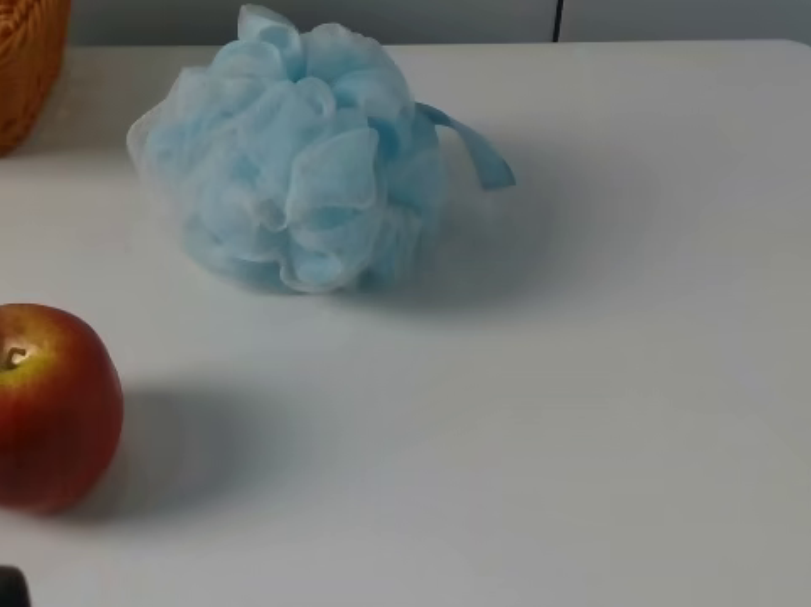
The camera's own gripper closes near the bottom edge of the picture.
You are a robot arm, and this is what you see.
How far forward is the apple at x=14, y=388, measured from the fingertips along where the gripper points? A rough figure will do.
9 inches.
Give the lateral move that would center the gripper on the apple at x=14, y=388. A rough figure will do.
Left by 6 inches.
